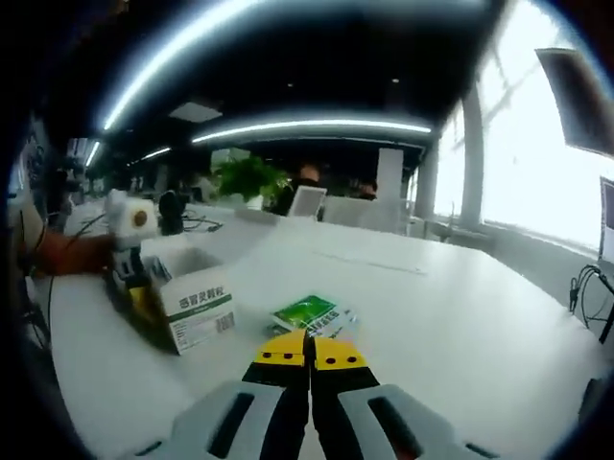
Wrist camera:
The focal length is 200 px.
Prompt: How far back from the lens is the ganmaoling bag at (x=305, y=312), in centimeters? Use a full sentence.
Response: Measured from the camera, the ganmaoling bag at (x=305, y=312) is 20.7 centimeters away.

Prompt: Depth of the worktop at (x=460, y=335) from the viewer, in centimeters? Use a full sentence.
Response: From the lens, the worktop at (x=460, y=335) is about 19.3 centimeters away.

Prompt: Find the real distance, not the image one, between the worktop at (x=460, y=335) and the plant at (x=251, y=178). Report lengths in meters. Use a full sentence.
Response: A straight line from the worktop at (x=460, y=335) to the plant at (x=251, y=178) would be 0.880 meters long.

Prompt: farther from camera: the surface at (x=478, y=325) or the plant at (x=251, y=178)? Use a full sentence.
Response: Checking the surface at (x=478, y=325) against the plant at (x=251, y=178), the farther from the camera turns out to be the plant at (x=251, y=178).

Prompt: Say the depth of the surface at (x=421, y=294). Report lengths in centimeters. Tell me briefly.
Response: The surface at (x=421, y=294) is at a depth of 32.4 centimeters.

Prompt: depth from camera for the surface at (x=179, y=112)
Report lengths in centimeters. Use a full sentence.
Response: Relative to the camera, the surface at (x=179, y=112) sits at a depth of 267.3 centimeters.

